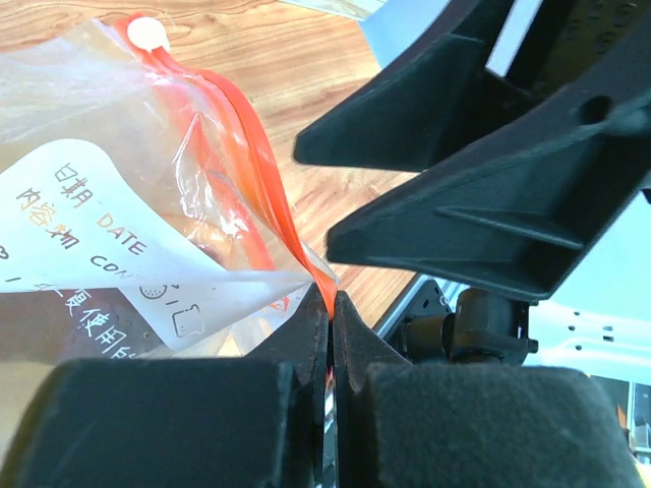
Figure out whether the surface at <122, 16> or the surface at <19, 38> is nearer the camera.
the surface at <19, 38>
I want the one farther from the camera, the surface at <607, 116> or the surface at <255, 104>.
the surface at <255, 104>
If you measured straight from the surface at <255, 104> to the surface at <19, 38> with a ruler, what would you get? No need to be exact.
around 0.20 m
